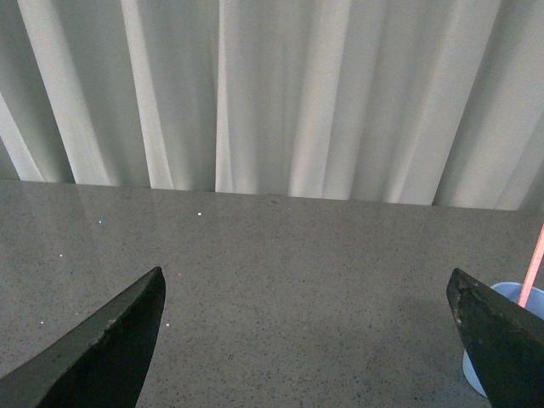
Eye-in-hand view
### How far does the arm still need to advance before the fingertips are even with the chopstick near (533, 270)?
About 6 inches.

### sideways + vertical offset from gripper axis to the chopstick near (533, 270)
Shift 9 inches right and 5 inches down.

